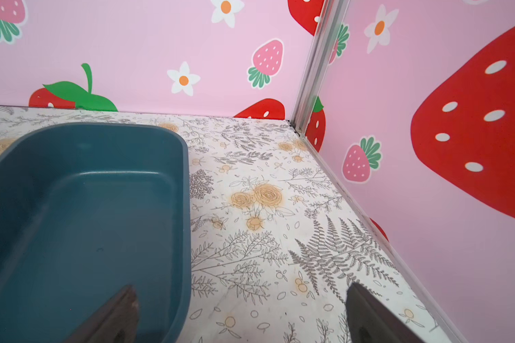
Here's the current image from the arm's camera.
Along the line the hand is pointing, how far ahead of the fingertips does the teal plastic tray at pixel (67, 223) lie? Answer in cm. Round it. 13 cm.
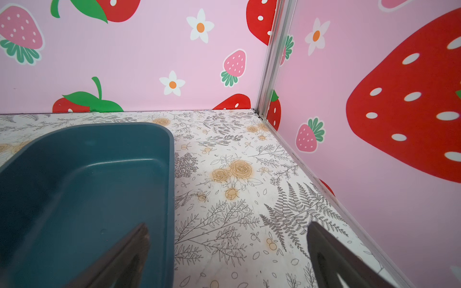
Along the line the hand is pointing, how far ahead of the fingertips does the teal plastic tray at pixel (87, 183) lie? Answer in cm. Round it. 12 cm.
